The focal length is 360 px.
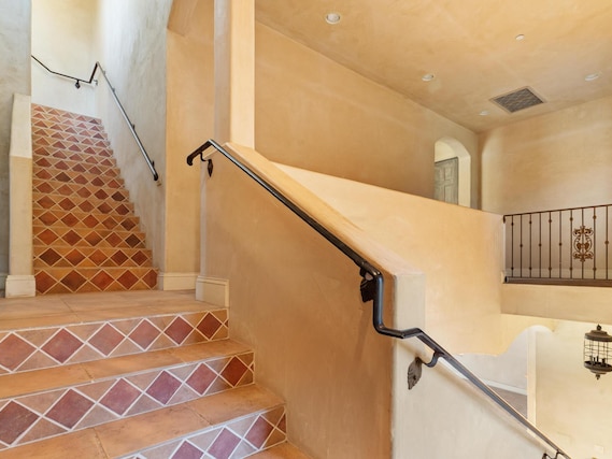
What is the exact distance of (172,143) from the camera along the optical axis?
331cm

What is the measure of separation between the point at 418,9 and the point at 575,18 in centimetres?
166

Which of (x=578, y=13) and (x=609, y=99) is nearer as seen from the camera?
(x=578, y=13)

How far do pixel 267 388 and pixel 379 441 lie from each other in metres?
0.74

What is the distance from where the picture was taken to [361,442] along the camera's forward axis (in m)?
1.31

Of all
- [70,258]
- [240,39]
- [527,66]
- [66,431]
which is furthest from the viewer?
[527,66]

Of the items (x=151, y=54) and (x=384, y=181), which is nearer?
(x=151, y=54)

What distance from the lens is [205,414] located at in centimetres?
157

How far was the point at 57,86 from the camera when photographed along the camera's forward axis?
706cm

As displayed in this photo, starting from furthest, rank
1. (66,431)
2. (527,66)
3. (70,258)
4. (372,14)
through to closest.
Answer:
(527,66)
(372,14)
(70,258)
(66,431)

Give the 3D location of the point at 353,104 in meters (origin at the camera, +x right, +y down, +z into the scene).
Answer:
(0.67, -1.77, 5.08)

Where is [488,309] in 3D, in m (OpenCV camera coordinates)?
(2.28, 0.99, 4.41)

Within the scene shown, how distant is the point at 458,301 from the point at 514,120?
4183 mm

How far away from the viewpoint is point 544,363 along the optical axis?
19.6 feet

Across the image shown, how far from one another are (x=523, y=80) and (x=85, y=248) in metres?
5.81

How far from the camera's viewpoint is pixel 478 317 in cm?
420

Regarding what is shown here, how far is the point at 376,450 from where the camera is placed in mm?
1248

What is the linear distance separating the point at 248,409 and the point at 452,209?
3.14 meters

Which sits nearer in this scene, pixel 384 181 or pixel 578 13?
pixel 578 13

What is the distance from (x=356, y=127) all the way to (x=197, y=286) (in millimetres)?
3494

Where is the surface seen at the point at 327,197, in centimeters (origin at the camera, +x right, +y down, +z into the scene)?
(17, -25, 280)

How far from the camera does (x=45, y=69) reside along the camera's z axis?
691cm

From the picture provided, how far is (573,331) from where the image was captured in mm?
5705
